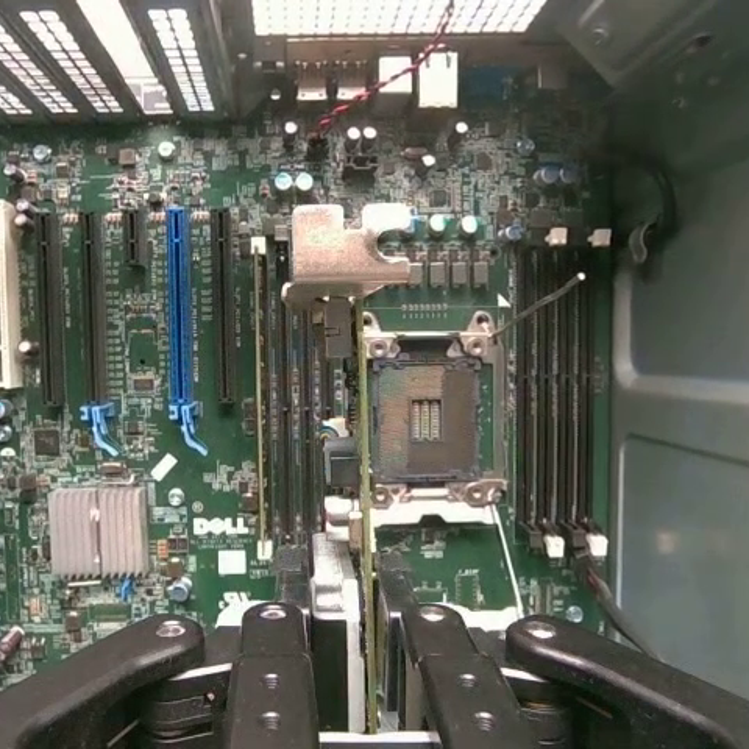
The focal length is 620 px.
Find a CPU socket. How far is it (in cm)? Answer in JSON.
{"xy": [428, 411], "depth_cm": 29.5}
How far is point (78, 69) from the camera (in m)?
0.234
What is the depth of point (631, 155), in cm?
28.0
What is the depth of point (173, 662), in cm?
9.5
